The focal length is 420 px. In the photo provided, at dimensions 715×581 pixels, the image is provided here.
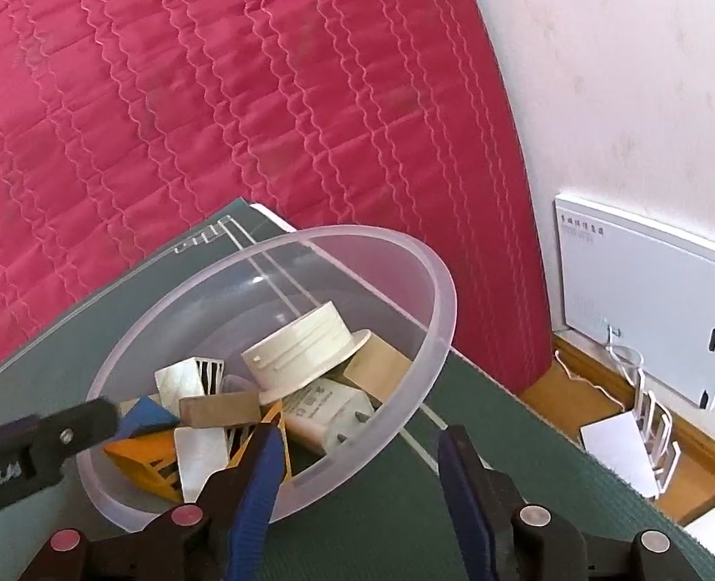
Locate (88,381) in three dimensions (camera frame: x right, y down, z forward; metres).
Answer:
(-0.236, 0.075, 0.313)

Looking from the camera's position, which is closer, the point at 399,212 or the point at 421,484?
the point at 421,484

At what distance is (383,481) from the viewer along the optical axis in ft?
0.53

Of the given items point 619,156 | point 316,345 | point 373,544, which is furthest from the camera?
point 619,156

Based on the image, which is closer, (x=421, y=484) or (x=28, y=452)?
(x=28, y=452)

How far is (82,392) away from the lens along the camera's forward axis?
303mm

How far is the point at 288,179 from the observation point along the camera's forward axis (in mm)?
585

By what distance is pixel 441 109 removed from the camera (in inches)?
25.44

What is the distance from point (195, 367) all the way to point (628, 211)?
2.325 feet

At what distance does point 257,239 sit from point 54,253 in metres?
0.32

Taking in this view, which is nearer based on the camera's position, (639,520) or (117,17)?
(639,520)

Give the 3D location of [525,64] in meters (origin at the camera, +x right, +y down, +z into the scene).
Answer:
(0.294, -0.406, 0.633)

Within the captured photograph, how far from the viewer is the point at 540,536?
0.213 feet

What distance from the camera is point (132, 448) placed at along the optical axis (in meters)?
0.17

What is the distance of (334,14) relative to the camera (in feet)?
1.72

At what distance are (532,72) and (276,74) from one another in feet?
1.44

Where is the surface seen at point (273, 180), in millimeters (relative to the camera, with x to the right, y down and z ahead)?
(-118, -156, 578)

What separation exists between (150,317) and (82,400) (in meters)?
0.11

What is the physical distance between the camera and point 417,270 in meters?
0.23

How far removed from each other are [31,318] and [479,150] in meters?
0.77

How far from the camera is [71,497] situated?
7.88 inches

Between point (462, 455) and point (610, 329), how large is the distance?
2.740ft

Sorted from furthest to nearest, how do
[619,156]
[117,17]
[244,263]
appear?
[619,156], [117,17], [244,263]
